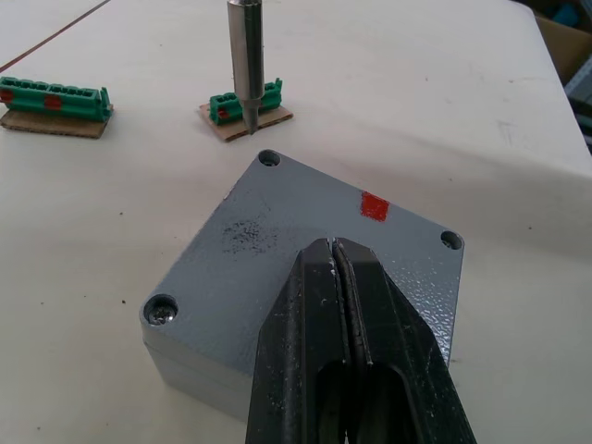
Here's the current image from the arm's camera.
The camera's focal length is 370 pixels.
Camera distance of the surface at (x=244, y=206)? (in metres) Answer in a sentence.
Along the camera's viewing axis, the surface at (x=244, y=206) is 0.109 m out.
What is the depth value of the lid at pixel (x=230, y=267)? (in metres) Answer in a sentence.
The lid at pixel (x=230, y=267) is at a depth of 0.096 m.
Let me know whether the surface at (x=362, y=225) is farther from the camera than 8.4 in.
No.
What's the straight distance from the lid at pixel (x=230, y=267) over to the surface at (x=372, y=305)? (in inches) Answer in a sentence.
Measured point to point, the lid at pixel (x=230, y=267) and the surface at (x=372, y=305) are 1.7 in apart.
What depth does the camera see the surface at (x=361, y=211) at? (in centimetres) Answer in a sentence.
The surface at (x=361, y=211) sits 11.9 cm from the camera.
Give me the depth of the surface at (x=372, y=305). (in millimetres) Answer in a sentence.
Measured from the camera, the surface at (x=372, y=305) is 67 mm away.
